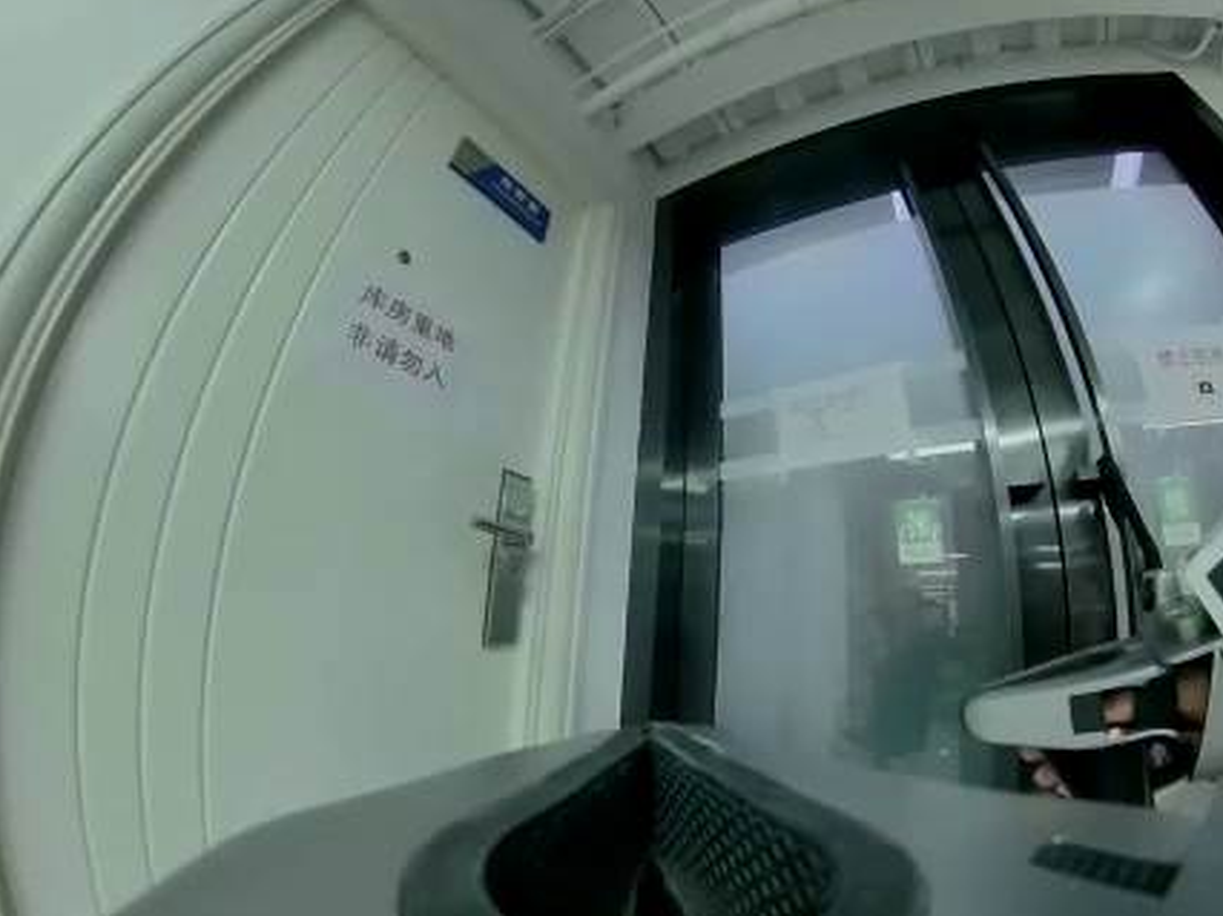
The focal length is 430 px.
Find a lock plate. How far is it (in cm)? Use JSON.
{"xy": [503, 558], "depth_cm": 79.5}
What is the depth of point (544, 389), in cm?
94.1
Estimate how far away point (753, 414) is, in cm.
115.3
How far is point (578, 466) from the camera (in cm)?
93.7
